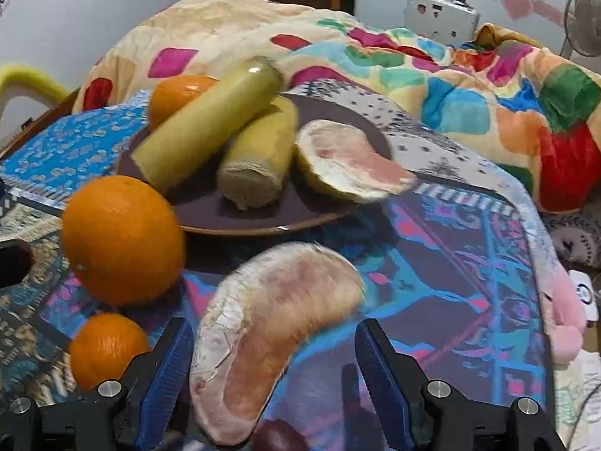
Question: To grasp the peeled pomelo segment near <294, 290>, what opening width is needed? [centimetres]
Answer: Around 4.0 centimetres

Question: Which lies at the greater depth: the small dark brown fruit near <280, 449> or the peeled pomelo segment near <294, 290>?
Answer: The peeled pomelo segment

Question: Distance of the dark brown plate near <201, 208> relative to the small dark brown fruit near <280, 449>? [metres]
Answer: Around 0.137 metres

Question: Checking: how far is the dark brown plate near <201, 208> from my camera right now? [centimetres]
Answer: Around 18.7 centimetres

